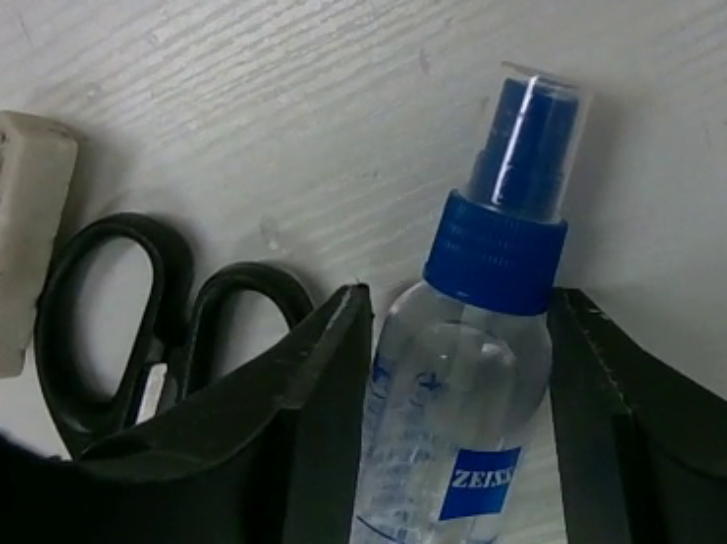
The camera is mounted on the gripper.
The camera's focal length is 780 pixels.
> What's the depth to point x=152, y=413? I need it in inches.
The camera is 6.9 inches from point x=152, y=413.
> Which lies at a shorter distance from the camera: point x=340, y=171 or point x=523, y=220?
Point x=523, y=220, by the look of it.
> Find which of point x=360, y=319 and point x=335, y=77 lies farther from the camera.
Point x=335, y=77, it's more distant.
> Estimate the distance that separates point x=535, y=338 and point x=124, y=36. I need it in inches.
About 4.2 inches.
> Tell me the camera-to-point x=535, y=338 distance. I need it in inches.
Around 5.4 inches.
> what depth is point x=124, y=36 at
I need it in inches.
6.6 inches, roughly.
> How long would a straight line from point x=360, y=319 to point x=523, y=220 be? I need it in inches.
Looks like 1.3 inches.
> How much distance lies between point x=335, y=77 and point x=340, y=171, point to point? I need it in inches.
Just about 0.7 inches.
